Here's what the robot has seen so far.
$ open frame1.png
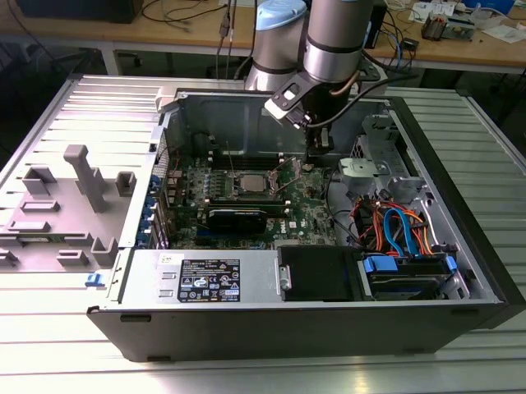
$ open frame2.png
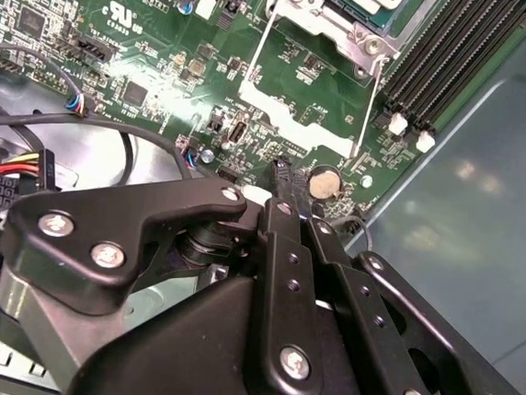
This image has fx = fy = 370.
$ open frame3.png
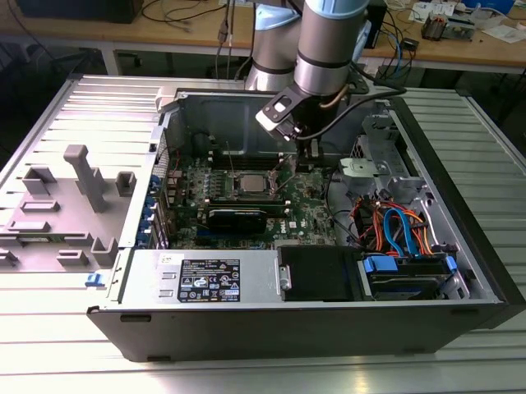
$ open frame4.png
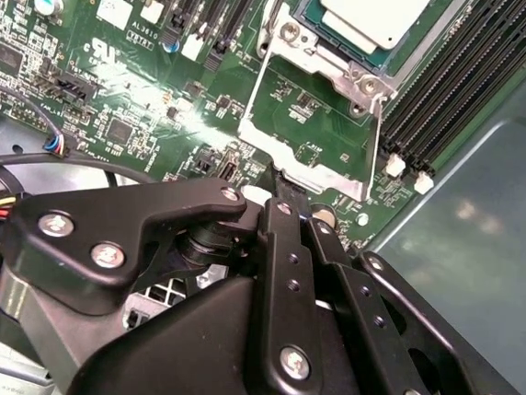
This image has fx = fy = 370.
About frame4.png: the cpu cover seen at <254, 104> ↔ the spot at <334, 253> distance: 3.9 in.
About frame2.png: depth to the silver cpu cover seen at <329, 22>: 7.0 in.
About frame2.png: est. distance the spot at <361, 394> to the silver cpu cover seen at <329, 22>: 6.4 in.
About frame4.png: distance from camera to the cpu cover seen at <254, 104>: 7.3 in.
